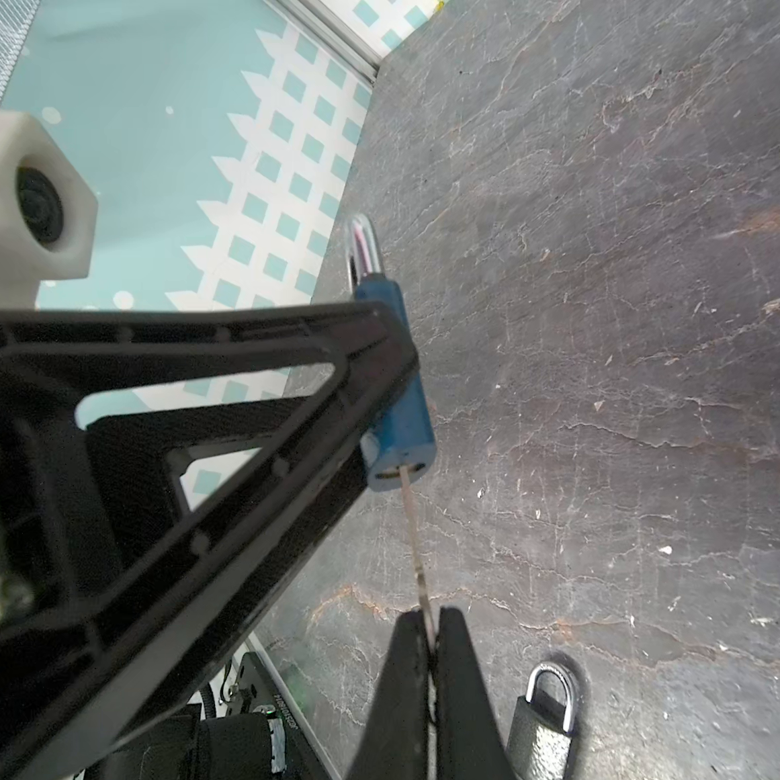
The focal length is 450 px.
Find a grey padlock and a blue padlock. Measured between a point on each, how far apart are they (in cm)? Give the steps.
Grey padlock: pixel (540, 743), depth ≈ 21.5 cm
Blue padlock: pixel (397, 443), depth ≈ 8.8 cm
Offset in the image plane ≈ 16.0 cm
Depth offset = 21.5 - 8.8 = 12.7 cm
Total distance = √(offset in the image plane² + depth offset²) = √(16.0² + 12.7²) = 20.4 cm
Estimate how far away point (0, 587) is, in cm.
5.7
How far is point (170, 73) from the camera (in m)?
0.561
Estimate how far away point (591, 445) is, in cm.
24.7
